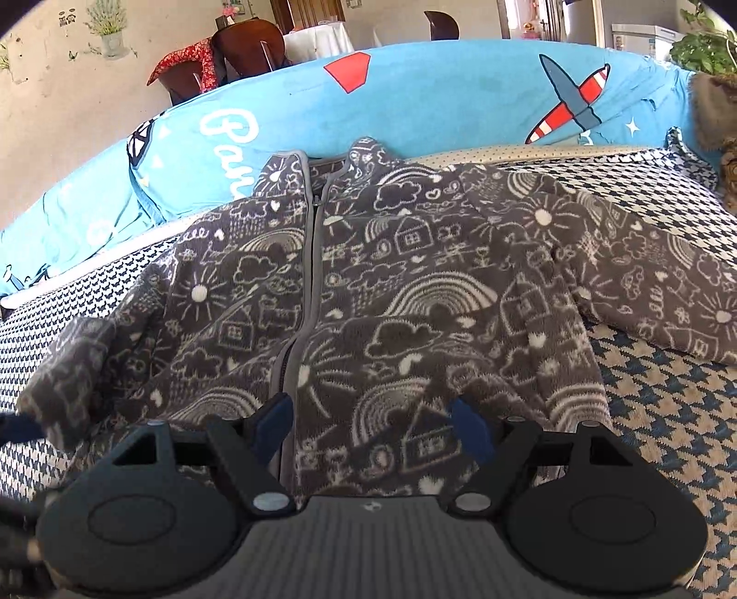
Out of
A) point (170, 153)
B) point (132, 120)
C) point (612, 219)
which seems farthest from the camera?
point (132, 120)

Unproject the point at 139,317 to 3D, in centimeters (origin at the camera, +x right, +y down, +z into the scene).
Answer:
(-20.4, -0.2, 25.3)

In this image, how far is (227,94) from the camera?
363 mm

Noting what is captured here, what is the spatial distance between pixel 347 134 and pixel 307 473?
387 millimetres

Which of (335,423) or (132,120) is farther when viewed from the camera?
(132,120)

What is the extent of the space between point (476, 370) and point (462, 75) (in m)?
0.390

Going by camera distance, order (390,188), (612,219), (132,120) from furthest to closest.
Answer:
(132,120), (390,188), (612,219)

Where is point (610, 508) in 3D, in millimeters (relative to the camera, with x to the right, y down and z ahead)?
(44, 35, 45)

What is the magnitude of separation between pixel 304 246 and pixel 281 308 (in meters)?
0.069

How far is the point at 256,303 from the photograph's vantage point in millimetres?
254

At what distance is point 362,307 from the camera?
0.793 ft

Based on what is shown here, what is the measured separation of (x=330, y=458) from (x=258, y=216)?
25.2cm

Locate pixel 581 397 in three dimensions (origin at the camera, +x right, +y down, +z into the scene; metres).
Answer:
(0.104, 0.038, 0.143)

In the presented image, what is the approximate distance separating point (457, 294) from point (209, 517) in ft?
0.660

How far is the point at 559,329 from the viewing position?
0.551 feet

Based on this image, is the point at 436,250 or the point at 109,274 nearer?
the point at 436,250

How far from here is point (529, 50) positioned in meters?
0.321

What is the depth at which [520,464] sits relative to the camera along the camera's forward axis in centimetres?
6.7

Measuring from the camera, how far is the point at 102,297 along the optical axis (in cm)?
36.1

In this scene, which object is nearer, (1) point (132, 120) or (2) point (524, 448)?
(2) point (524, 448)

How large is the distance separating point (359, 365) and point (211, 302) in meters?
0.159

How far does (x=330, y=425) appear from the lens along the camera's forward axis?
0.564ft

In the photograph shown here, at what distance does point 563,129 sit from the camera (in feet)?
1.206
